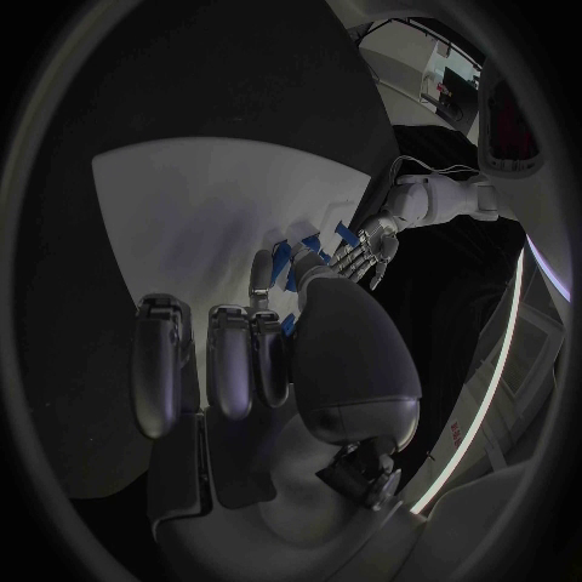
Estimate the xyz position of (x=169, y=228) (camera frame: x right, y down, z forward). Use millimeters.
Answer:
(-68, -29, 78)

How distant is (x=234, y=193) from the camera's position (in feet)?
0.331

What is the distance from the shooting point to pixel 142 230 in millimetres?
63

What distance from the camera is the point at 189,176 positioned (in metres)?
0.071

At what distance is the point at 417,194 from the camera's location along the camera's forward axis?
0.314 m

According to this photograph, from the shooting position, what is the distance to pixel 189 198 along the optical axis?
0.256 ft

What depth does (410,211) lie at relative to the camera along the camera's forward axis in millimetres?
327

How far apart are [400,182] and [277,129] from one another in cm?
44.2

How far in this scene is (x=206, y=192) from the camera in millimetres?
84

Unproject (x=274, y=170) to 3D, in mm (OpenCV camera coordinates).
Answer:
(-9, -75, 114)

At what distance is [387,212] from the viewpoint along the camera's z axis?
368 millimetres

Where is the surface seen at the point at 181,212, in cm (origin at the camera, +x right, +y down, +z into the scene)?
(-6.1, -3.6, 7.9)

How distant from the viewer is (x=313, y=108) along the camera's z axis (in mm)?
104
